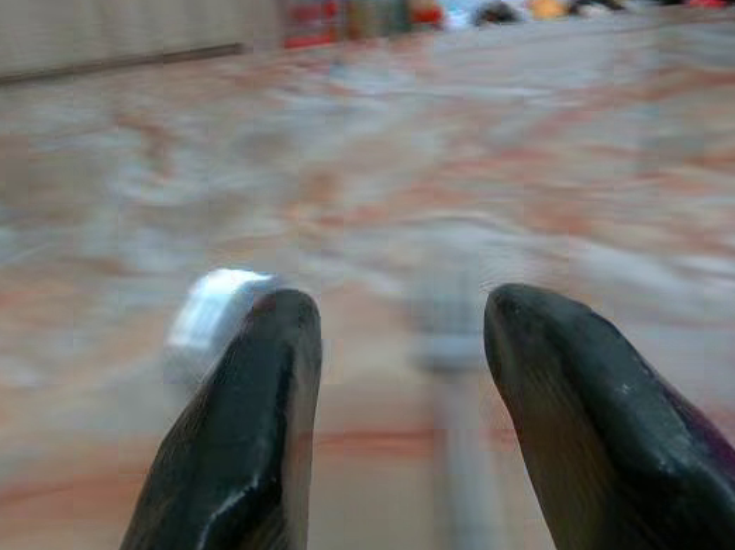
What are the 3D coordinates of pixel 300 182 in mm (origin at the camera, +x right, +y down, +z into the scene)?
(-44, -60, 362)

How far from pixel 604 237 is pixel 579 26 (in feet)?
1.911

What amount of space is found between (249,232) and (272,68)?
1.516 feet

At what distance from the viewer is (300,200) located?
0.337 metres

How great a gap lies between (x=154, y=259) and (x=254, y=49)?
805 mm

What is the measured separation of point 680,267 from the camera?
0.235m

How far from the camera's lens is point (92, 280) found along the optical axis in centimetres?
28.1

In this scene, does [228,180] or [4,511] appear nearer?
[4,511]

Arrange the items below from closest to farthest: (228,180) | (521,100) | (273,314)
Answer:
1. (273,314)
2. (228,180)
3. (521,100)

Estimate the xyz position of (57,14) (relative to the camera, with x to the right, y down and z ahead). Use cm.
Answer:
(-53.9, -45.2, 94.3)

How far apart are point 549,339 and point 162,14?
1.042 metres

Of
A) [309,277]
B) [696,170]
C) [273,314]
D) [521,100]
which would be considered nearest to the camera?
[273,314]

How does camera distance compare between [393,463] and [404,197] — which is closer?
[393,463]

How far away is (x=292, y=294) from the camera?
9.5 cm

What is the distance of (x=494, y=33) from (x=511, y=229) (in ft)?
1.823

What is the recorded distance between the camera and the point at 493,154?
0.369 m

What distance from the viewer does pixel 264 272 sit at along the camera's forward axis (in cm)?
26.6

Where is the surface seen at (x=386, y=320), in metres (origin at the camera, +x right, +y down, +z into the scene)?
(0.007, 0.017, 0.219)

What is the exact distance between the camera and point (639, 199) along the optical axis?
0.960 ft

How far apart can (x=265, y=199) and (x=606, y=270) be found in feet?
0.655

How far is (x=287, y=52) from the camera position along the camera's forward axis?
754 mm

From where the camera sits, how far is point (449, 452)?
0.534ft
